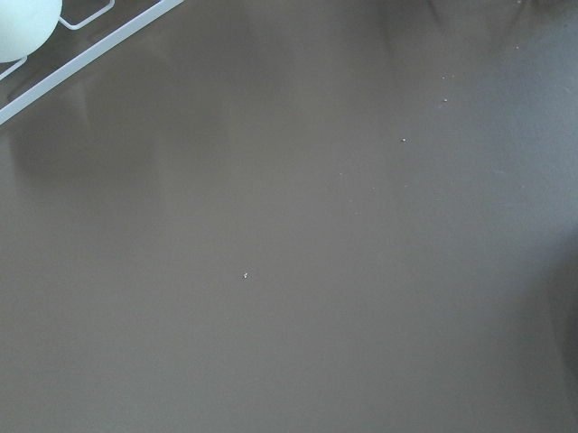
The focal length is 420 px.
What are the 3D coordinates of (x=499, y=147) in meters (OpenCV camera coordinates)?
(0.174, -0.059, 0.347)

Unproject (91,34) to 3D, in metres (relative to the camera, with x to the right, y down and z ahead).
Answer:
(-0.169, -0.157, 0.357)

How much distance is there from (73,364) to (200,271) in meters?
0.127

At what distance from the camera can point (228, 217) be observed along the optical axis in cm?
34.5

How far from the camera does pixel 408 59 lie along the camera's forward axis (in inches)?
13.90

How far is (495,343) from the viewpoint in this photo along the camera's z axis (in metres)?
0.336

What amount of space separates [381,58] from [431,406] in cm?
28.7

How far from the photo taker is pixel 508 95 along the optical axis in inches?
13.78

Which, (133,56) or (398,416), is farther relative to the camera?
(133,56)

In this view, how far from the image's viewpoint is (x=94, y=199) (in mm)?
348

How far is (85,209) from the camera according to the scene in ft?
1.139

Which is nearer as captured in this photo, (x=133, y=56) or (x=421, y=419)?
(x=421, y=419)

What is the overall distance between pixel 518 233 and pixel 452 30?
179 millimetres

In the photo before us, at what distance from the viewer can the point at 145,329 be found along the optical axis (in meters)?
0.340

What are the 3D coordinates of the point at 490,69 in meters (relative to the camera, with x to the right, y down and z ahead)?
(0.169, -0.125, 0.352)

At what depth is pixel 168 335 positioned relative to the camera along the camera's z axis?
1.113ft

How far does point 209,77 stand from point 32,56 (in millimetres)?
153

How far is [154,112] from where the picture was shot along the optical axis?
0.352 metres

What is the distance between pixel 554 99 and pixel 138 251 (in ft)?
1.203

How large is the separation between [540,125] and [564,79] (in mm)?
46
